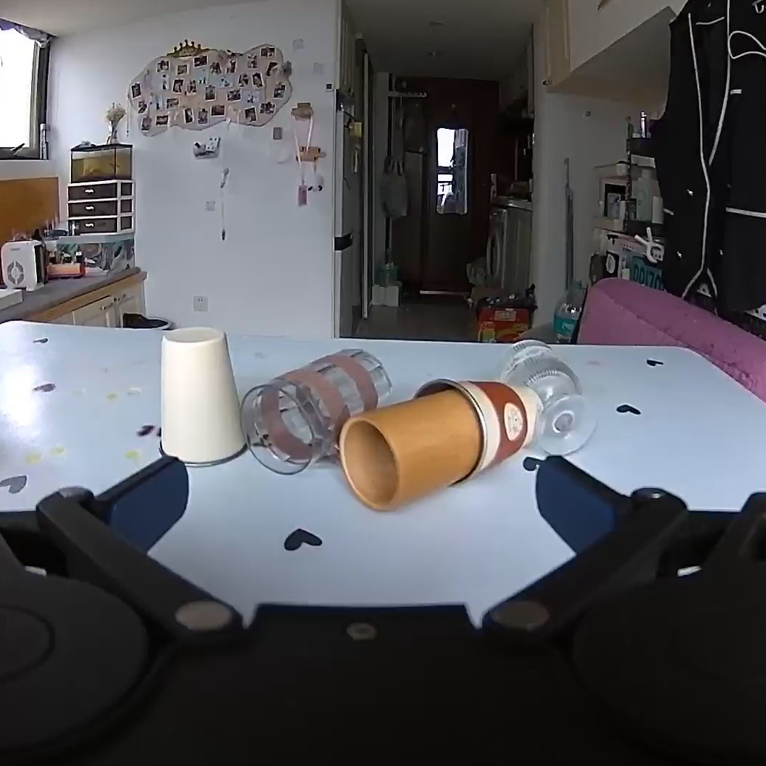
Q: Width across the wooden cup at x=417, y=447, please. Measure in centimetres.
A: 7 cm
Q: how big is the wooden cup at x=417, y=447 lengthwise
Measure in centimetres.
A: 10 cm
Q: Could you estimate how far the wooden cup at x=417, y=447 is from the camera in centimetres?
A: 35 cm
